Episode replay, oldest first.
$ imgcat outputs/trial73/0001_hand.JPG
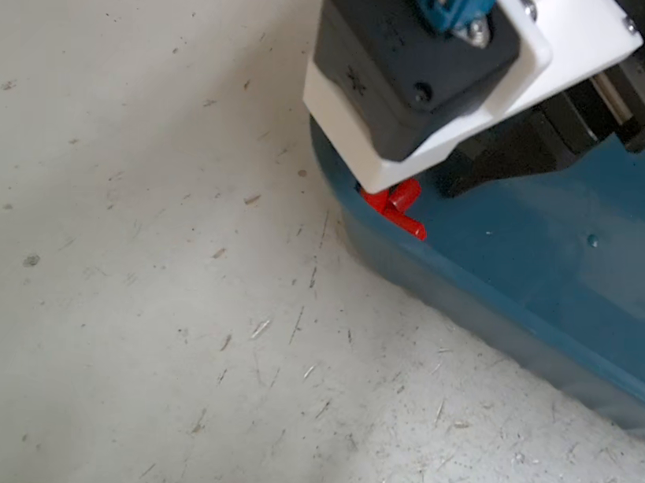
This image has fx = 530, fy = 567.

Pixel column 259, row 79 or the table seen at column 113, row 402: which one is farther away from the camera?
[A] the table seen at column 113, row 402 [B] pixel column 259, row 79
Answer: [B] pixel column 259, row 79
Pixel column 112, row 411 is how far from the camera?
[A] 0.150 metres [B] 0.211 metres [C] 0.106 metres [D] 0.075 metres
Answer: [B] 0.211 metres
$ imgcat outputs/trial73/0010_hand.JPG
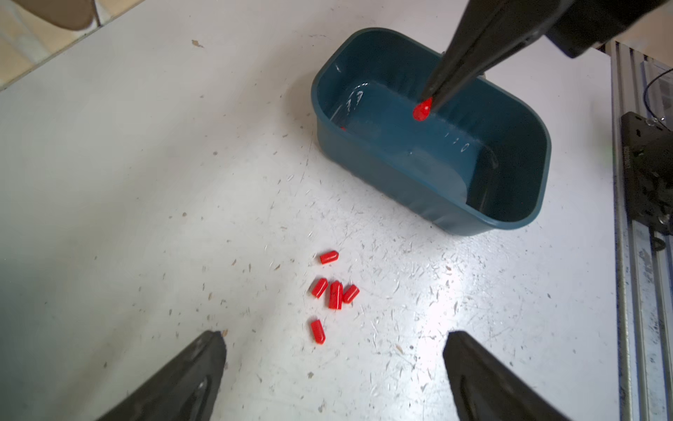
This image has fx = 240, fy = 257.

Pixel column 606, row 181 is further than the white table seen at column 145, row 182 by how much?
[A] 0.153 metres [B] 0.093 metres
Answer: [B] 0.093 metres
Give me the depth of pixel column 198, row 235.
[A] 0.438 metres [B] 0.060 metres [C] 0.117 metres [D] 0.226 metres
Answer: [D] 0.226 metres
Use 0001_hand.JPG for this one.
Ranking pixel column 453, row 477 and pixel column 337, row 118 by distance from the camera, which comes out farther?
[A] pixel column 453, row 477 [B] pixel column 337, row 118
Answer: [A] pixel column 453, row 477
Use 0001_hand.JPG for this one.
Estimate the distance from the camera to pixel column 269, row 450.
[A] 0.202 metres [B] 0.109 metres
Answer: [A] 0.202 metres
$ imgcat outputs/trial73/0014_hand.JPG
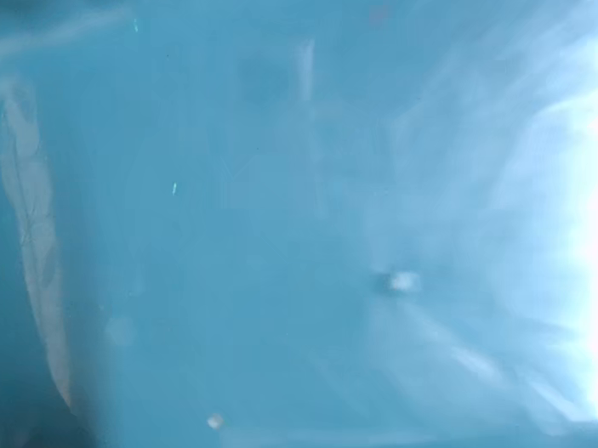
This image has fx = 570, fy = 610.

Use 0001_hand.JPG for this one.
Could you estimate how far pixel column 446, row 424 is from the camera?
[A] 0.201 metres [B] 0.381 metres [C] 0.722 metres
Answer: [A] 0.201 metres
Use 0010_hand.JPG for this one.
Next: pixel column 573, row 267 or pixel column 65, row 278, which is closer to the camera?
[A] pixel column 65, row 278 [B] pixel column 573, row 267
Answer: [A] pixel column 65, row 278
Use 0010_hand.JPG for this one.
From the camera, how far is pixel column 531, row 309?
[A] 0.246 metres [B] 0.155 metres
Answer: [A] 0.246 metres
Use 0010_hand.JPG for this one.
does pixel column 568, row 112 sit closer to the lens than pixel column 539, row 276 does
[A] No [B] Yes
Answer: [A] No
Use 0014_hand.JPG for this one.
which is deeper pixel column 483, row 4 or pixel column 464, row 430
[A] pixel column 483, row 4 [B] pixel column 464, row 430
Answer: [B] pixel column 464, row 430
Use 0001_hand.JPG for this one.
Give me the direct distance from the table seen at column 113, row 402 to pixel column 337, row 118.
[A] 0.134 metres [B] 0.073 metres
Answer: [A] 0.134 metres
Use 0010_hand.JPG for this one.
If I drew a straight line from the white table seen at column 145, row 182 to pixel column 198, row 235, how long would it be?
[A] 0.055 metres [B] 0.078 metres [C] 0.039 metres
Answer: [B] 0.078 metres
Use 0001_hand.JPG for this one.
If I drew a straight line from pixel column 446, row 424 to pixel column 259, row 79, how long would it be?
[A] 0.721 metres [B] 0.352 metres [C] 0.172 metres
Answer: [C] 0.172 metres
